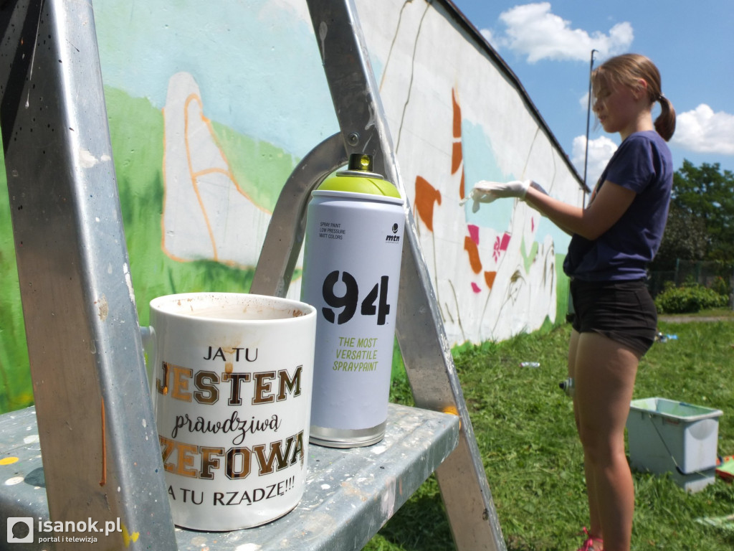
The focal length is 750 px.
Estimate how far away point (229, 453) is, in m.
0.400
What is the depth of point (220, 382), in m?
0.396
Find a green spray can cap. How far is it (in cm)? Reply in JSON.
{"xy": [360, 179], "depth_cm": 49.2}
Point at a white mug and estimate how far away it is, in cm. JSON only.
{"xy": [232, 404], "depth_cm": 39.7}
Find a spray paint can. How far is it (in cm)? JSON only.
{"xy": [352, 301], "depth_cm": 48.8}
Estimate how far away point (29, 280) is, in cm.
34.1
